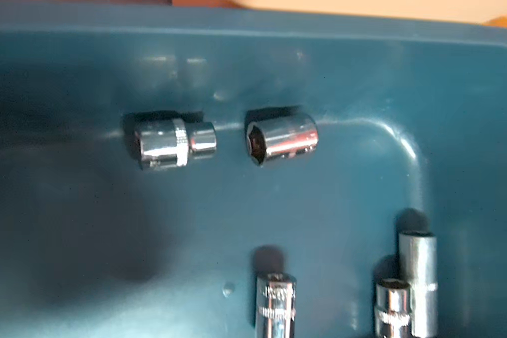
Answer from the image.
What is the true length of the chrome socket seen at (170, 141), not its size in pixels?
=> 3.0 centimetres
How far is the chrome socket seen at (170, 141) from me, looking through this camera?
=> 12.2 centimetres
